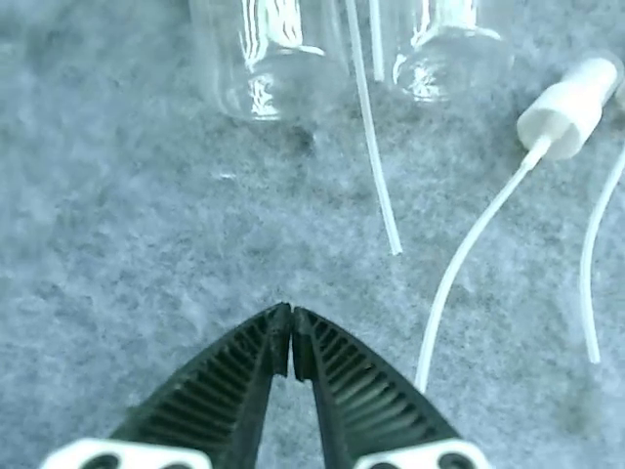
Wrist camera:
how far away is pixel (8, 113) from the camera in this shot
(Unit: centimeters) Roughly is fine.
12 centimeters
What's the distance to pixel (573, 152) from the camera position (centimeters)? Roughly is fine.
15 centimeters
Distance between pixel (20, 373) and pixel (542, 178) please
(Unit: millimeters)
180 millimeters
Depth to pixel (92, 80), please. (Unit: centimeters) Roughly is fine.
13 centimeters
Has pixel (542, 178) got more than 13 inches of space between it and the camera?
no
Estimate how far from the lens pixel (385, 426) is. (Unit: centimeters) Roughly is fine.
8 centimeters
